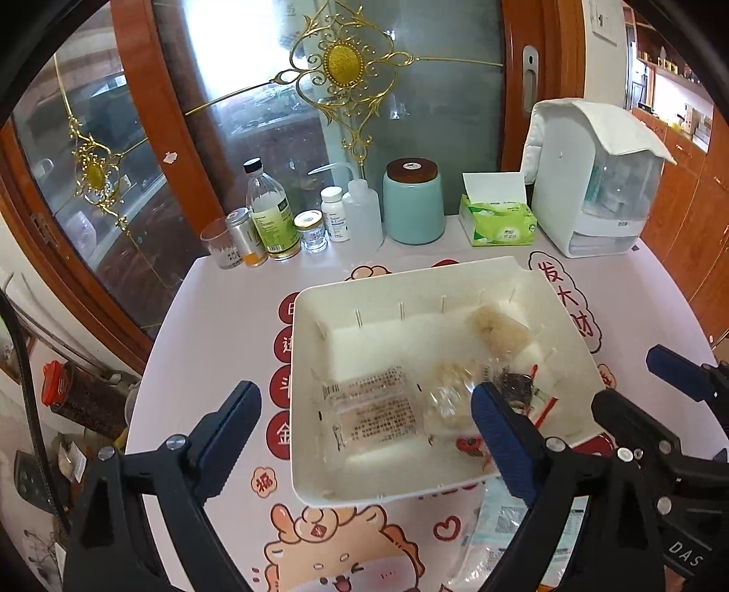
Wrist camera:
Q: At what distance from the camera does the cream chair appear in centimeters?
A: I don't see a cream chair.
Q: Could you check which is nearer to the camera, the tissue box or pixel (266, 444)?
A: Pixel (266, 444).
